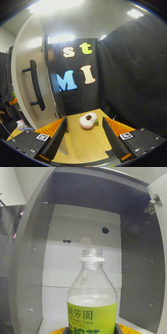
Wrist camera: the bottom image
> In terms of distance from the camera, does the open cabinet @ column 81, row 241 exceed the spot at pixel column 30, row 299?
yes
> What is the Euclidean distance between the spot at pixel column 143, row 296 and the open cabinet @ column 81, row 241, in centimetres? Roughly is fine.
The distance is about 36 cm.
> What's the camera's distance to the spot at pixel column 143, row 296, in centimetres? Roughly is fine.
Estimated at 33 cm.
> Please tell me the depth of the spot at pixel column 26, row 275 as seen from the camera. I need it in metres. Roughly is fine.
0.22 m, roughly.
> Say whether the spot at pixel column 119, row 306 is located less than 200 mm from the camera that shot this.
no
